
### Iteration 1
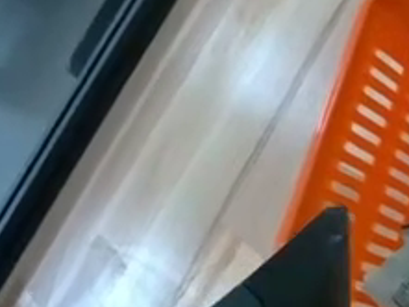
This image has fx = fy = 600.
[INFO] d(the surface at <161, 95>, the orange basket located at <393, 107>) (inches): 7.3
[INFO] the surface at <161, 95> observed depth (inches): 14.4
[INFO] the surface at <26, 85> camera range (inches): 98.1

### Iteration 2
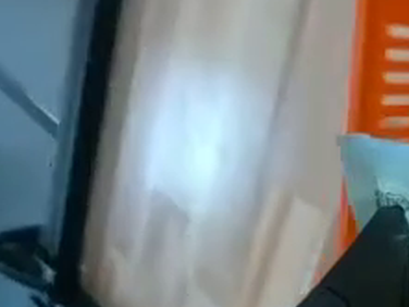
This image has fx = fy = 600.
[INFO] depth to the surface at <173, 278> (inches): 13.9
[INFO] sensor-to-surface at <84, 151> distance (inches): 15.6
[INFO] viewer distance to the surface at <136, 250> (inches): 14.9
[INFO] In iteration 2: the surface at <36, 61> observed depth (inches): 90.7
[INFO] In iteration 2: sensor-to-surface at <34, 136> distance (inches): 93.0
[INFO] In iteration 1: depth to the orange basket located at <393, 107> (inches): 8.0
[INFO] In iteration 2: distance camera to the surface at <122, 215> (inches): 15.2
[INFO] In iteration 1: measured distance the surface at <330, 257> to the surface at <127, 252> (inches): 10.3
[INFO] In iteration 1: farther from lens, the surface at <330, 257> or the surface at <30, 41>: surface at <30, 41>
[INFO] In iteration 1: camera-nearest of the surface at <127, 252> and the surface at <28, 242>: surface at <127, 252>
